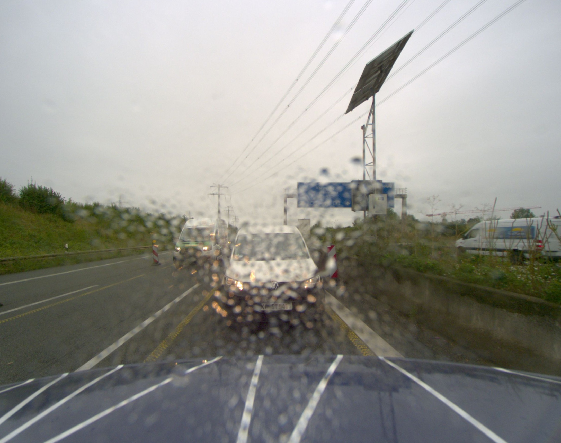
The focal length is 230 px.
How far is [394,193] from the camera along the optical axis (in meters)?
40.8

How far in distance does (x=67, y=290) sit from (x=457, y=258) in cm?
1161

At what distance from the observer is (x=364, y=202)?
866 centimetres

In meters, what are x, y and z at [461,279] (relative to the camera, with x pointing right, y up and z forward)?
(2.61, -0.86, 3.59)

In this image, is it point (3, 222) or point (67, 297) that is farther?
point (3, 222)

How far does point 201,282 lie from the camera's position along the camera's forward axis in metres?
8.41

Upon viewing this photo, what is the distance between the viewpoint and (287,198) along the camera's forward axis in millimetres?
39778

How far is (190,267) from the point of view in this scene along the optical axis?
10514 mm

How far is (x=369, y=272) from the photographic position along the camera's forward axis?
19.7 ft

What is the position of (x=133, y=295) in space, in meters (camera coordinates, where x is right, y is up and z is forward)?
(-4.37, -2.20, 6.45)

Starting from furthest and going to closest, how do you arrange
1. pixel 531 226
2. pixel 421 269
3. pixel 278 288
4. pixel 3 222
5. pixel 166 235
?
pixel 166 235 > pixel 3 222 > pixel 531 226 > pixel 421 269 > pixel 278 288

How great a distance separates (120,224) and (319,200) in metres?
31.3

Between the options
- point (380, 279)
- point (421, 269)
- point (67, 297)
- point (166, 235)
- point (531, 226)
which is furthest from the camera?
point (166, 235)

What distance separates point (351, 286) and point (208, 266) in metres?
6.69

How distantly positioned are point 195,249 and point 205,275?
4.81ft

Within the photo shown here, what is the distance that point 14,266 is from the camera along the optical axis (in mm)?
10960

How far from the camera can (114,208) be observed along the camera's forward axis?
119ft

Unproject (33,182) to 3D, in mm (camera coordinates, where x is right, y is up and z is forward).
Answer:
(-27346, 4284, 24014)

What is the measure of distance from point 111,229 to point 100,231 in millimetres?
3828

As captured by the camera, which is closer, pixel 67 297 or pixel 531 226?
pixel 67 297

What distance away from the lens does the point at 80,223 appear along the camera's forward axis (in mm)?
25823

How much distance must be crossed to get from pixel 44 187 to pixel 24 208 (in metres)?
3.30

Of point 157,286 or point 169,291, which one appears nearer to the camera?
point 169,291
